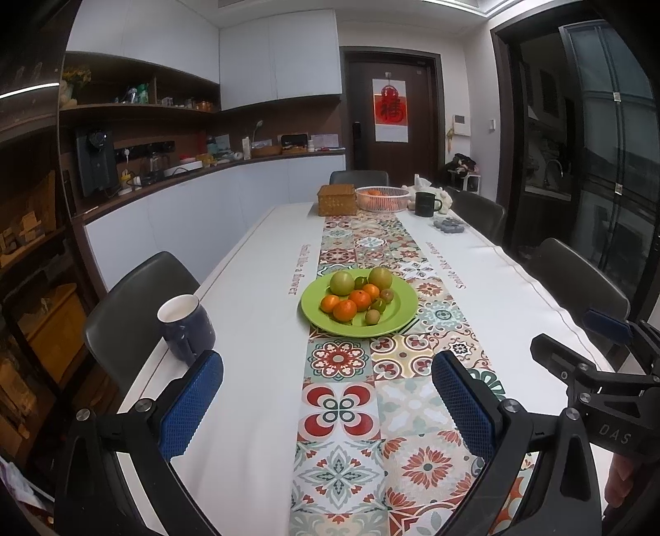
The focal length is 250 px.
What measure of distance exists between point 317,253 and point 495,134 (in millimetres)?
1946

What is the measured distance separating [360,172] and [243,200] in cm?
108.9

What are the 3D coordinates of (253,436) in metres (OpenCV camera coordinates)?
(-0.090, 0.191, 0.260)

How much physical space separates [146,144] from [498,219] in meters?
2.00

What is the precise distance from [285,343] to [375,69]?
2.62 meters

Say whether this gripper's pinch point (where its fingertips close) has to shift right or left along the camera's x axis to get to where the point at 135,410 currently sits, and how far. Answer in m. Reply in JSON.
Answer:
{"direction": "left", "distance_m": 0.065}

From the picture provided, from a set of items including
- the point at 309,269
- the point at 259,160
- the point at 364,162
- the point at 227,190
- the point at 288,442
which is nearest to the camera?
the point at 288,442

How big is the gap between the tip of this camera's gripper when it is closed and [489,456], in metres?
0.10

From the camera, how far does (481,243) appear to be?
2.422 ft

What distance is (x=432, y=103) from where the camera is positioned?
6.225ft

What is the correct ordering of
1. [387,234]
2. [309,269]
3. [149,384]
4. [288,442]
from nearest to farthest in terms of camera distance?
[288,442] → [149,384] → [309,269] → [387,234]

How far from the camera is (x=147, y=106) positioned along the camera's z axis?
0.92 meters

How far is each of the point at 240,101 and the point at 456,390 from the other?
2282mm

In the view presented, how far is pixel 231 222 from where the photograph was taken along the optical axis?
1.82m

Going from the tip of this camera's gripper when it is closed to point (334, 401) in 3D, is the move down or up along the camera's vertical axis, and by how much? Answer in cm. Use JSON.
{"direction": "down", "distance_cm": 12.3}

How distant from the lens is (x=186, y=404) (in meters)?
0.07

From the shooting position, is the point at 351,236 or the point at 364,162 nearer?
the point at 351,236

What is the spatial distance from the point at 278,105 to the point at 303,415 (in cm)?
233.4

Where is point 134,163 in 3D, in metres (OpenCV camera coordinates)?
(-1.208, -0.730, 1.121)

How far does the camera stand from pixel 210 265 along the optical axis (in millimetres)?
1511

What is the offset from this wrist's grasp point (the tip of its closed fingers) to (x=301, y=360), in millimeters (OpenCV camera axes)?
(-38, 87, 241)

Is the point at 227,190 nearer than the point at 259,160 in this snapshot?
Yes

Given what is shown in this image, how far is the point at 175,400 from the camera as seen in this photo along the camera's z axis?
7.0 centimetres

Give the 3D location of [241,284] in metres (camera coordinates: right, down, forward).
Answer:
(-0.207, 0.009, 0.587)

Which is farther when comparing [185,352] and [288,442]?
[185,352]

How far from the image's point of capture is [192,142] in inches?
70.31

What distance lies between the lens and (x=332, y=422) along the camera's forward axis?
0.911ft
